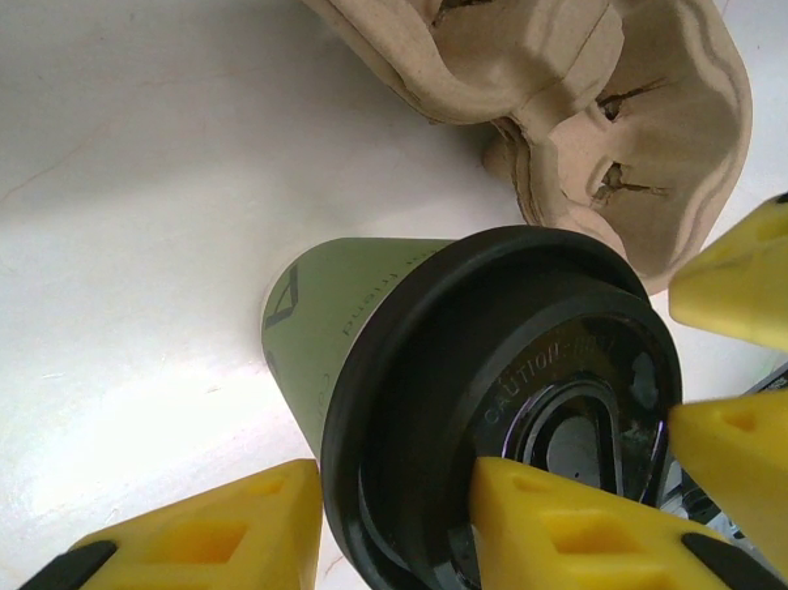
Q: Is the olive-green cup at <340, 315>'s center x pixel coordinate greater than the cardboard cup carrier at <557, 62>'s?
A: no
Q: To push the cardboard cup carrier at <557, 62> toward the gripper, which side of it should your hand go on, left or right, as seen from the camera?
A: right
